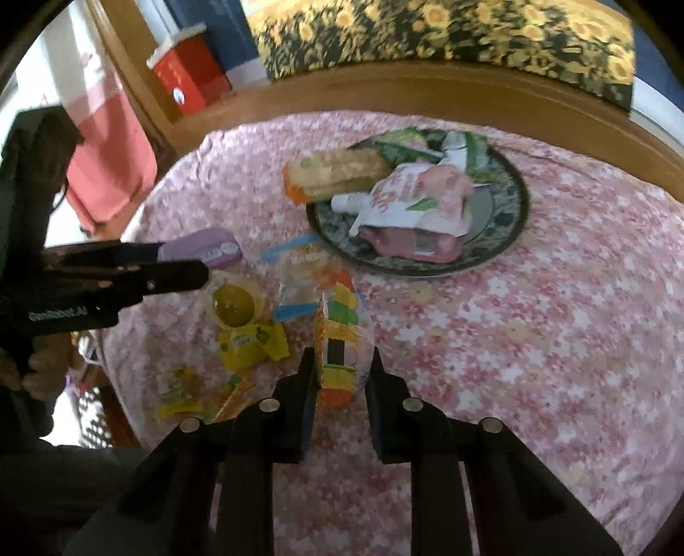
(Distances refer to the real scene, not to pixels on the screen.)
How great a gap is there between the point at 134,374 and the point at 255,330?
0.125 m

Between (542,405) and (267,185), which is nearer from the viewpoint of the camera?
(542,405)

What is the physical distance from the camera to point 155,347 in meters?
0.173

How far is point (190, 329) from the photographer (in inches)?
7.32

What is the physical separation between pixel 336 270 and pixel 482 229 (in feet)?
0.347

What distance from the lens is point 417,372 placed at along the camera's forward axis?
0.423ft

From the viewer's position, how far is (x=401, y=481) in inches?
3.92

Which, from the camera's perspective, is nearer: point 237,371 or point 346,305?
point 346,305

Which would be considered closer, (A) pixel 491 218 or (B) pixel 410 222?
(B) pixel 410 222

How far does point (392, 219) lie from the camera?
0.145 meters

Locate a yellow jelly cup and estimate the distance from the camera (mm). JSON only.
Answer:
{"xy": [235, 304], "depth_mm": 150}

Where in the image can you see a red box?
[188,77]

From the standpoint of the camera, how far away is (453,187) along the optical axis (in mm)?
147

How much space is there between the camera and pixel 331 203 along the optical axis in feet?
0.649

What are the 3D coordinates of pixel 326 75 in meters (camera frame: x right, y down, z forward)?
(-0.019, -0.255, 0.242)

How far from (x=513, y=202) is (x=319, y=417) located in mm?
194

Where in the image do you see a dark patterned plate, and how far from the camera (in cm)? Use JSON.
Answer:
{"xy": [517, 223], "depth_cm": 14.4}

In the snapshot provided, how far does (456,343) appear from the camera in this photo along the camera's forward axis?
129mm

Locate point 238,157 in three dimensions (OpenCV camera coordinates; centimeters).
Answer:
(-15.8, -19.7, 34.2)

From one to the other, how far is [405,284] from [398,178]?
7.3cm
